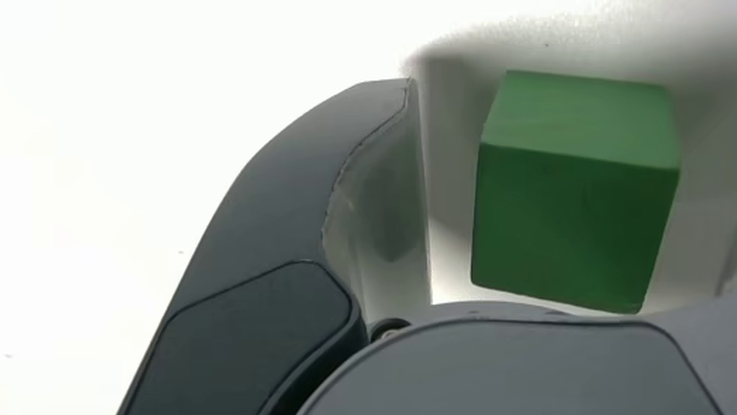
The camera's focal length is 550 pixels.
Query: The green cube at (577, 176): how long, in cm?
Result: 5.5 centimetres
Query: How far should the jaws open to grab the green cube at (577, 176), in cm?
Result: 3.7 centimetres
